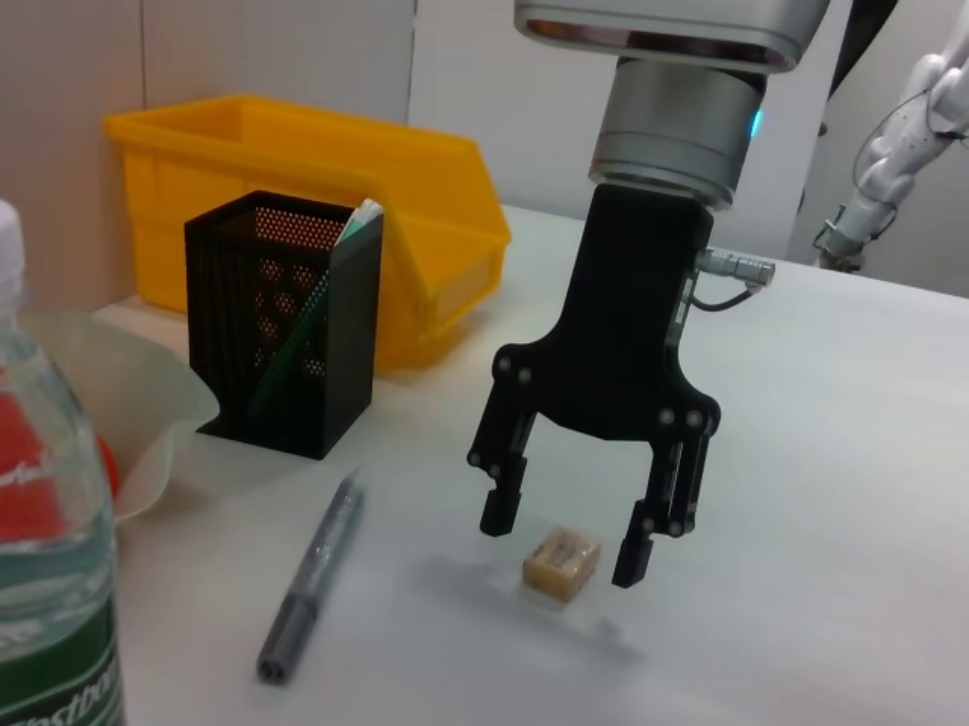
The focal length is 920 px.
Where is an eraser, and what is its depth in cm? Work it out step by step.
Position in the image: (560, 561)
Endpoints: (534, 550), (590, 577)
Size in pixels = √((590 − 534)² + (577 − 550)²) = 62 px
Real size ≈ 2.6 cm
Depth = focal length × real size / size in pixels = 920 × 2.6 / 62 = 38.6 cm
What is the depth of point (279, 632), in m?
0.33
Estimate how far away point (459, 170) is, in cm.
61.7
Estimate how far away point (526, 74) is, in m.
0.92
